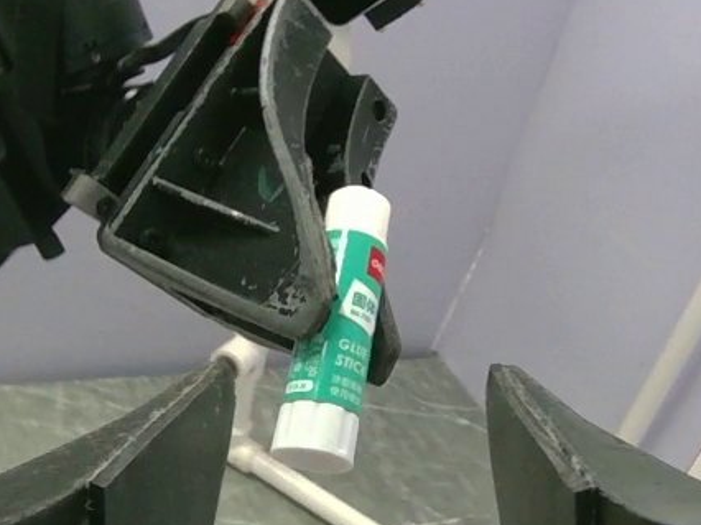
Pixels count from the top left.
Only counting the approach direction, the green glue stick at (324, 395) is forward of the fingertip plane by 8 millimetres.
The left/right displacement of the green glue stick relative to the tool tip is 9 millimetres to the left.
